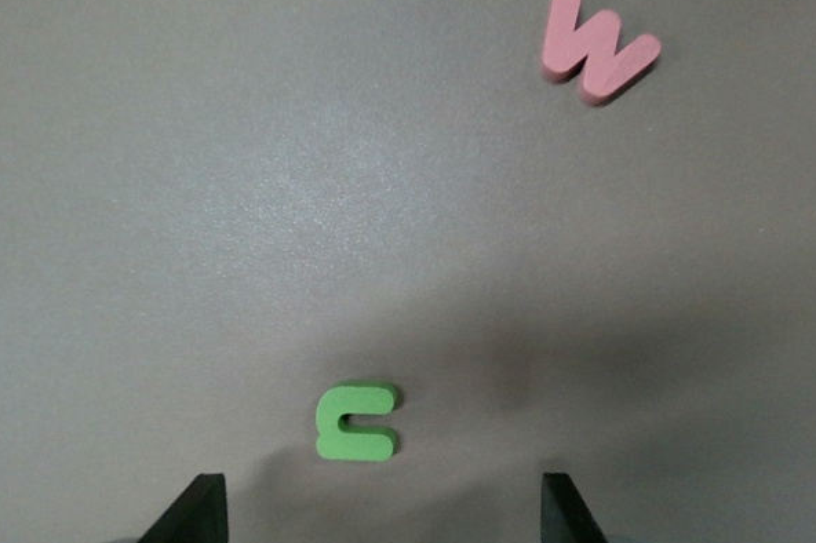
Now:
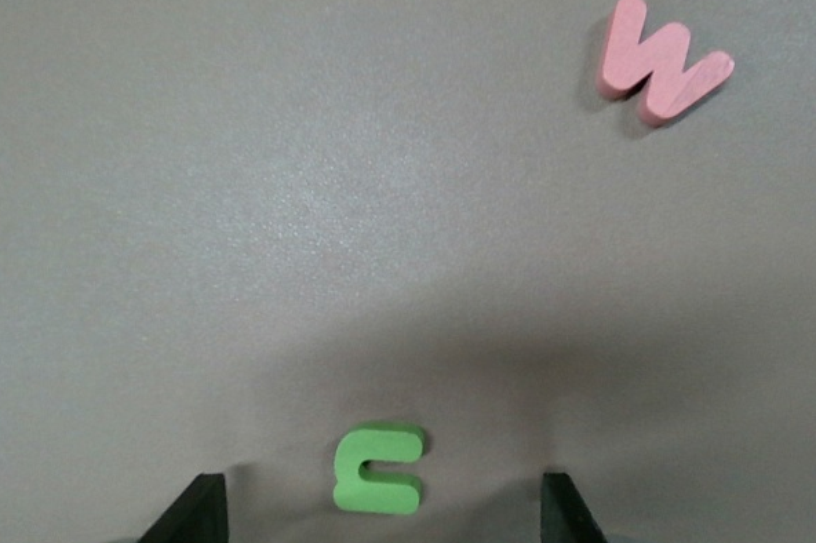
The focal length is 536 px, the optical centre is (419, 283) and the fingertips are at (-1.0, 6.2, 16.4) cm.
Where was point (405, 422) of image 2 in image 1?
[379, 380]
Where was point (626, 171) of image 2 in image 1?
[570, 147]
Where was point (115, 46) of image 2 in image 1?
[103, 49]
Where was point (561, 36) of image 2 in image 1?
[507, 25]
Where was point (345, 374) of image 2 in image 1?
[324, 340]
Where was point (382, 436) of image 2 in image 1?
[357, 392]
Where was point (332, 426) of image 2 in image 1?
[314, 386]
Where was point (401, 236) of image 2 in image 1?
[369, 213]
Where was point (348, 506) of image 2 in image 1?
[329, 455]
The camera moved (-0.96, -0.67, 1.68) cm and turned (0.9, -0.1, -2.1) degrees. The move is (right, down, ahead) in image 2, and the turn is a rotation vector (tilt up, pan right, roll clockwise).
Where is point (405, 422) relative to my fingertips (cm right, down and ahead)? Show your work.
In image 1: (379, 380)
Lens distortion: small
With the camera's turn undone = (379, 380) rotated by (-0.9, 0.1, 2.1) degrees = (376, 387)
Parallax in y = 387 - 422 = -35 px
Pixels from centre = 387 - 283 = 104 px
Depth = (focal length * move down - pixels from centre * move ahead) / parallax = (536 * (-0.67) - 104 * 1.68) / (-35) = (-359.12 - 174.72) / (-35) = -533.84 / (-35) = 15.3 cm
Right of the camera = (x - centre x) * depth / focal length = (405 - 419) * 15.3 / 536 = -0.4 cm
Down from the camera = (y - centre y) * depth / focal length = (422 - 283) * 15.3 / 536 = 4.0 cm
From the fingertips = (right, down, depth) - fingertips = (-0.4, 4.0, 15.3) - (-1.0, 6.2, 16.4) = (0.6, -2.2, -1.1) cm
Would the fingertips close on that exact spot? no
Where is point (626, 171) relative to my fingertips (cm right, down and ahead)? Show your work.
In image 1: (570, 147)
Lens distortion: small
With the camera's turn undone = (570, 147) rotated by (-0.9, 0.1, 2.1) degrees = (575, 161)
Parallax in x = 575 - 626 = -51 px
Pixels from centre = 575 - 419 = 156 px
Depth = (focal length * move right - pixels from centre * move ahead) / parallax = (536 * (-0.96) - 156 * 1.68) / (-51) = (-514.56 - 262.08) / (-51) = -776.64 / (-51) = 15.2 cm
Right of the camera = (x - centre x) * depth / focal length = (626 - 419) * 15.2 / 536 = 5.9 cm
Down from the camera = (y - centre y) * depth / focal length = (171 - 283) * 15.2 / 536 = -3.2 cm
From the fingertips = (right, down, depth) - fingertips = (5.9, -3.2, 15.2) - (-1.0, 6.2, 16.4) = (6.9, -9.4, -1.2) cm
Would the fingertips close on that exact spot? no
